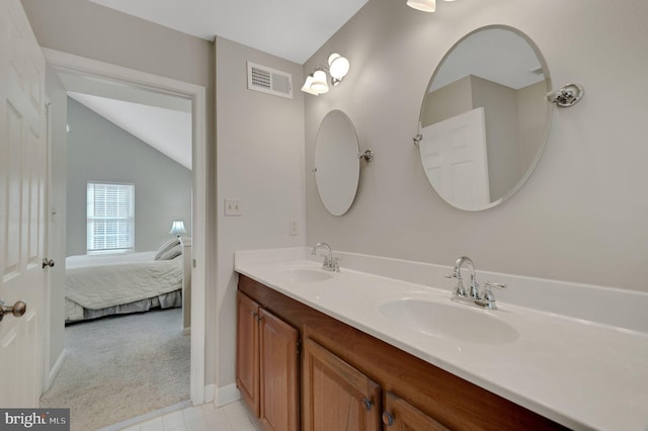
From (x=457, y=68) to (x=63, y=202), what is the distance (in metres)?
2.90

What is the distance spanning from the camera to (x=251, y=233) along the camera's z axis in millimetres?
1932

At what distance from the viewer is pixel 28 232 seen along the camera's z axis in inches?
44.1

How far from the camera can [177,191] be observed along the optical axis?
6.38 m

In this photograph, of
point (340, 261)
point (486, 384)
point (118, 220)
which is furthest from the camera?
point (118, 220)

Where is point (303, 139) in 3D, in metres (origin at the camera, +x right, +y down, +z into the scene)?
(-0.17, -0.61, 2.17)

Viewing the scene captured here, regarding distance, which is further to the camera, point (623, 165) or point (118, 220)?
point (118, 220)

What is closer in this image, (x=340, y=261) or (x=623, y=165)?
(x=623, y=165)

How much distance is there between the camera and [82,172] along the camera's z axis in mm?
5258

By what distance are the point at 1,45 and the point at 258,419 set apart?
6.12 ft

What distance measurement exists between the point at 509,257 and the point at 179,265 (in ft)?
12.7

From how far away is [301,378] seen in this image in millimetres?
1125

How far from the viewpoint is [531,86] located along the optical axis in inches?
36.3

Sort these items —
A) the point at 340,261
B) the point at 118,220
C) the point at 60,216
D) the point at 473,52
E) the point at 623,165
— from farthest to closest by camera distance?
1. the point at 118,220
2. the point at 60,216
3. the point at 340,261
4. the point at 473,52
5. the point at 623,165

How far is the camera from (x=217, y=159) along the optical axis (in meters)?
1.81

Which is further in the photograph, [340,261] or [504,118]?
[340,261]

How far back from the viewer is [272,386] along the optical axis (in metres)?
1.31

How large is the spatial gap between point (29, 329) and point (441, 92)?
2.00 metres

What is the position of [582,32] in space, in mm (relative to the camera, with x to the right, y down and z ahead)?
(770, -544, 814)

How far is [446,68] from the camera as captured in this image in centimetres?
117

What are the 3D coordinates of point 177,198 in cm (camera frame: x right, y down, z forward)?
(-341, -39, 638)

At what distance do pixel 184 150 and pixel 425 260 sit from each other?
513 cm

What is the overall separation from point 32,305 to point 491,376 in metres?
1.70
